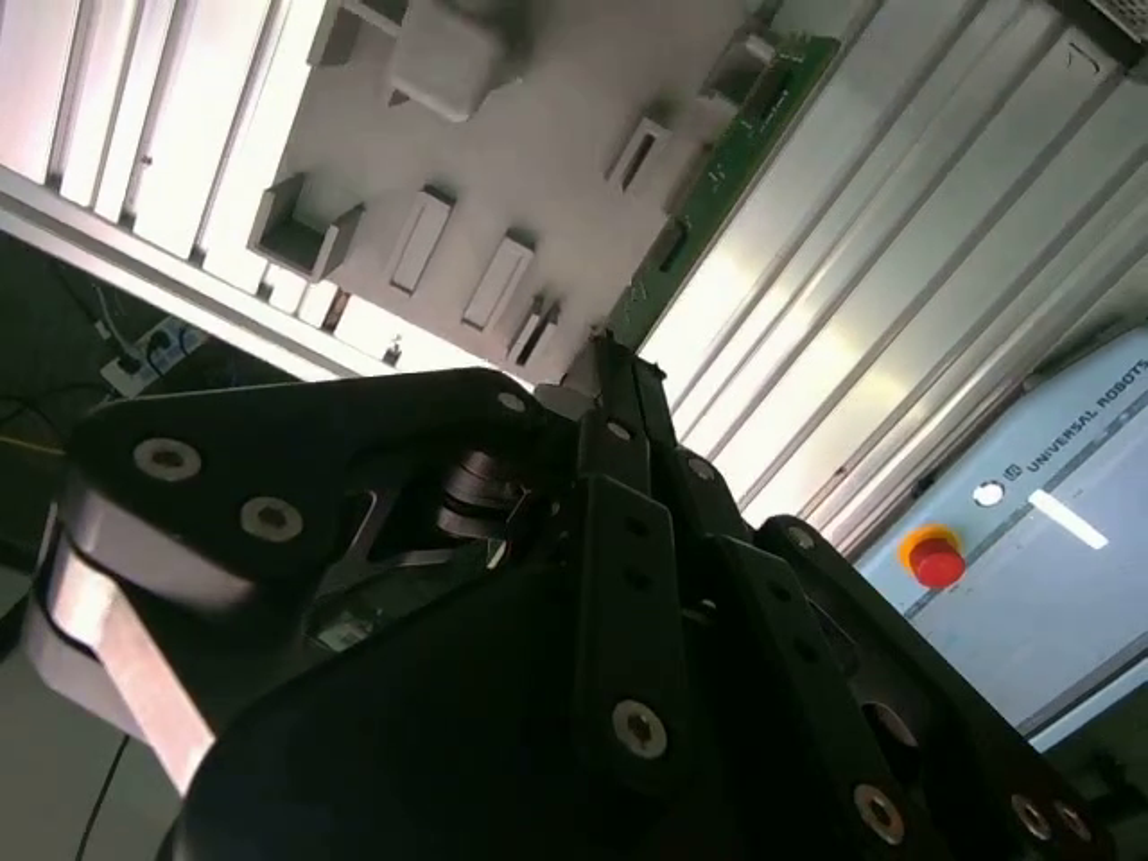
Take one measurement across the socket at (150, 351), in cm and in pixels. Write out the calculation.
Real size ≈ 7.8 cm
Opposite edges: (139, 337), (167, 372)
Apparent size = sqrt((167 - 139)^2 + (372 - 337)^2) = 45 px
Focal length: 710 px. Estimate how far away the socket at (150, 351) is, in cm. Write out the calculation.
Distance = focal length * real size / apparent size = 710 * 7.8 / 45 = 123.1 cm
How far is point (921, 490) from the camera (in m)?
0.44
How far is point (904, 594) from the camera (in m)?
0.45
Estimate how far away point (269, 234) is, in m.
0.35
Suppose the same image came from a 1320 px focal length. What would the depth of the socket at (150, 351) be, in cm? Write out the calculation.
Distance = focal length * real size / apparent size = 1320 * 7.8 / 45 = 228.8 cm
